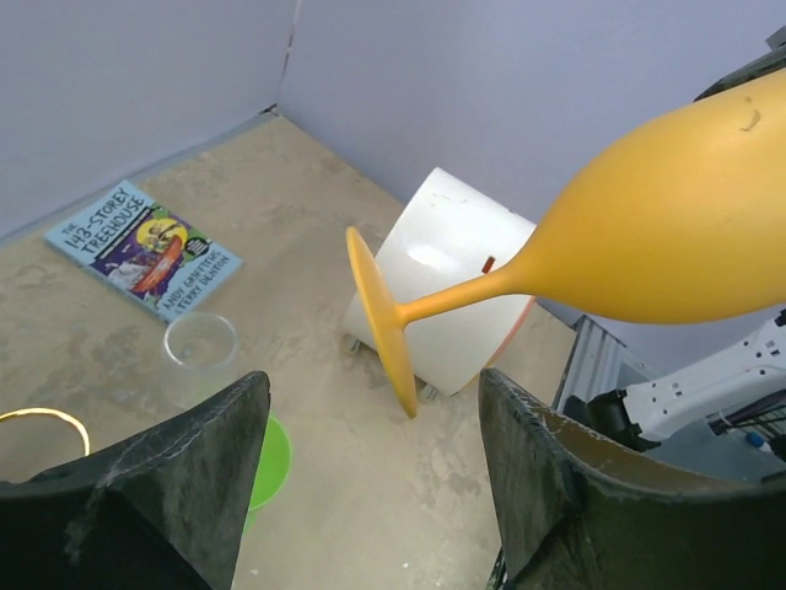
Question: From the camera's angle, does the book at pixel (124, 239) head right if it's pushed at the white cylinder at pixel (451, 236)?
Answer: yes

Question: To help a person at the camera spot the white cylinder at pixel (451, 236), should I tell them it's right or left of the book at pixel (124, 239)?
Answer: right

